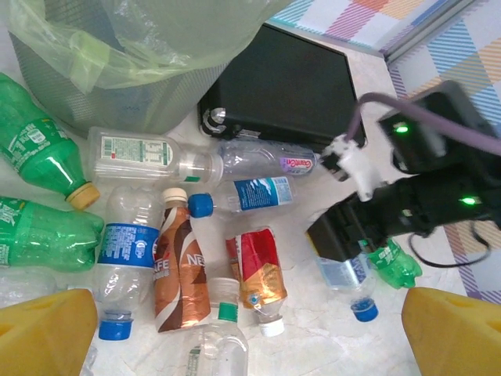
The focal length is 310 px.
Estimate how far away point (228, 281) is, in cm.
36.8
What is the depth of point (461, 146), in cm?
24.9
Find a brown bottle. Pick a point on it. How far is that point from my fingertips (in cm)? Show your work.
Where the fingertips would meet: pixel (248, 305), depth: about 9.3 cm
Brown bottle: pixel (182, 293), depth: about 31.7 cm
Ahead = object depth - fingertip depth = 31.7 - 9.3 = 22.4 cm
Right of the fingertips: about -6.7 cm
Down from the fingertips: about 7.3 cm
Total distance = sqrt(ahead^2 + right^2 + down^2) = sqrt(22.4^2 + (-6.7)^2 + 7.3^2) = 24.5 cm
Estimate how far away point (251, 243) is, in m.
0.380
